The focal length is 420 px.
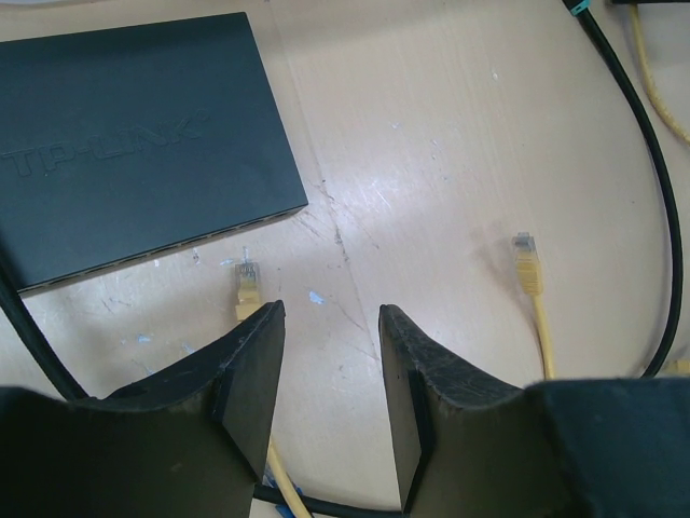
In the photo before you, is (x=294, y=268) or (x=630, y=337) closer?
(x=294, y=268)

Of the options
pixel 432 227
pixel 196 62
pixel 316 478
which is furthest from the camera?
pixel 432 227

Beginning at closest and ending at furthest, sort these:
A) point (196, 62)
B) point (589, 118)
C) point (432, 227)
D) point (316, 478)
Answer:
point (196, 62) < point (316, 478) < point (432, 227) < point (589, 118)

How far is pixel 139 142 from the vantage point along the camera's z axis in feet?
0.611

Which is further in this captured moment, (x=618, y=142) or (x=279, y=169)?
(x=618, y=142)

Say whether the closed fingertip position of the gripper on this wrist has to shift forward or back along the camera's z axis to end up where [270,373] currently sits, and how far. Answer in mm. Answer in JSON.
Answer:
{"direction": "back", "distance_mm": 26}

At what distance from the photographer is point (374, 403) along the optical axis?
241mm

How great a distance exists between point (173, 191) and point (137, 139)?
0.027 m

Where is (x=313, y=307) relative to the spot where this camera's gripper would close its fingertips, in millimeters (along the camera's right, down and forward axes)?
(-13, 7, 83)

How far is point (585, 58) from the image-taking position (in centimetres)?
30.9

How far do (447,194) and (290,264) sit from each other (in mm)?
109

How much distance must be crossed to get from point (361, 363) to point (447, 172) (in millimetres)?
129

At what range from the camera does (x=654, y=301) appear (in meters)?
0.318

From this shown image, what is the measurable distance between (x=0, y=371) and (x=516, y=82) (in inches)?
13.22

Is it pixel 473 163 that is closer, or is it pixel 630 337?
pixel 473 163

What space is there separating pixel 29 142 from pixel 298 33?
0.147 metres

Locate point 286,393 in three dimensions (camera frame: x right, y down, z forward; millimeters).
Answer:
(-33, 68, 225)

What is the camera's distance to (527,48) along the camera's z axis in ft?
0.958

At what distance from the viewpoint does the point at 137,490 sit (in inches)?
2.12

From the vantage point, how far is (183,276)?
21.2 centimetres

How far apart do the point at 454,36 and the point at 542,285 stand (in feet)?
0.560

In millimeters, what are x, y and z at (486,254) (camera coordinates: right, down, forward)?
(89, -7, 271)

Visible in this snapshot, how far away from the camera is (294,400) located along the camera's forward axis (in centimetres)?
22.6

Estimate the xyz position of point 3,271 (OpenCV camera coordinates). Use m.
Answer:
(-0.131, 0.002, 0.159)

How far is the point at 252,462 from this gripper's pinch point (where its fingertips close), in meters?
0.060

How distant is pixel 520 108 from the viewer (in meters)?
0.287

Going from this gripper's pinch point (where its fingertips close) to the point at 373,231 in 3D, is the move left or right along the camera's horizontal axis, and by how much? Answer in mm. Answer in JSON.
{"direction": "right", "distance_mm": 21}
